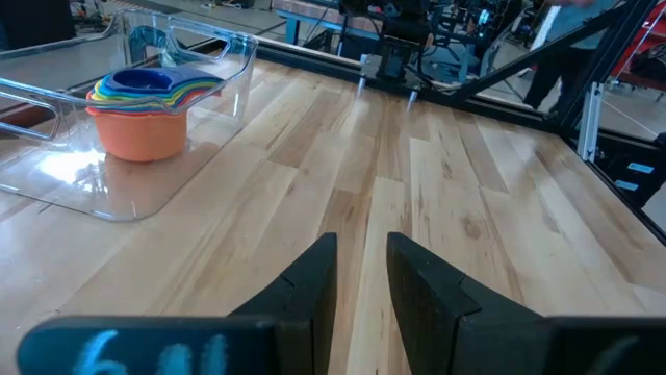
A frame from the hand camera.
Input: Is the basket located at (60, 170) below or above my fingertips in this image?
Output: In the image, the basket located at (60, 170) is above the fingertips.
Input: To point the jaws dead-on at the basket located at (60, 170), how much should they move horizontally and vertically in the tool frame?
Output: Move the gripper 0.262 metres to the left and 0.031 metres down.
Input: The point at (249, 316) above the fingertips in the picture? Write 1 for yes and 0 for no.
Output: 0.
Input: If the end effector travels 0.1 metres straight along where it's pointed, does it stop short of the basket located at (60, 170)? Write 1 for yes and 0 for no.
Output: 1
